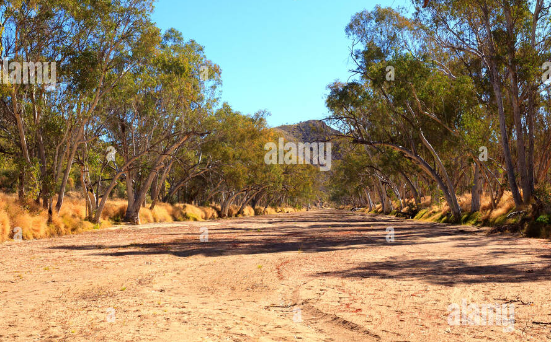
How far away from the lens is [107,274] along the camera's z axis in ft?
33.4

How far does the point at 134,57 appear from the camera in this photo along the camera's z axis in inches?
1081

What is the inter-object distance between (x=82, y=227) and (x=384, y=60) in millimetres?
20875

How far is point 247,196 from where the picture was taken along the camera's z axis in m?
71.7

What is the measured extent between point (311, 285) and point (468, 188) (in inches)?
2099

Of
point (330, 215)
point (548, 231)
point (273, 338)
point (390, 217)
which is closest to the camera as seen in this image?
point (273, 338)

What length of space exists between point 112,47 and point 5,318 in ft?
72.0

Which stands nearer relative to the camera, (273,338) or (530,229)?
(273,338)

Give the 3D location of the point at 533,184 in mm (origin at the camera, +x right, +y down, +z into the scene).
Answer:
(12531, 649, 23426)

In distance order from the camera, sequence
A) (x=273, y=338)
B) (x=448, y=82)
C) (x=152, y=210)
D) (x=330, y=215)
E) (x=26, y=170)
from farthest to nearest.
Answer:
(x=330, y=215), (x=152, y=210), (x=448, y=82), (x=26, y=170), (x=273, y=338)

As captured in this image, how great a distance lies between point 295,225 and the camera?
37561 millimetres

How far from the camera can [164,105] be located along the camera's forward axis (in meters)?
37.3

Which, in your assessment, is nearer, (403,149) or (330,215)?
(403,149)

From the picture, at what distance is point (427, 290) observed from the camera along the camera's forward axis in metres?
7.66

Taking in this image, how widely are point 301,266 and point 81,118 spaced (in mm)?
18408

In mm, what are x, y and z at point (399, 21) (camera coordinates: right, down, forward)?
(8293, -9960, 32981)

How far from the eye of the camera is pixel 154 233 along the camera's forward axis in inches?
1020

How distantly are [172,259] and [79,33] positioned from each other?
16476 millimetres

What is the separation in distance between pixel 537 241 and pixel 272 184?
50.9 m

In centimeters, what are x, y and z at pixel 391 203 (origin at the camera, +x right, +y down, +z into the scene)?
(1805, 506, 7577)

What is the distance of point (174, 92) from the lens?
35549 mm

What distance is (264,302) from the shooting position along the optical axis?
282 inches

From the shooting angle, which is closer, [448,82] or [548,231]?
[548,231]
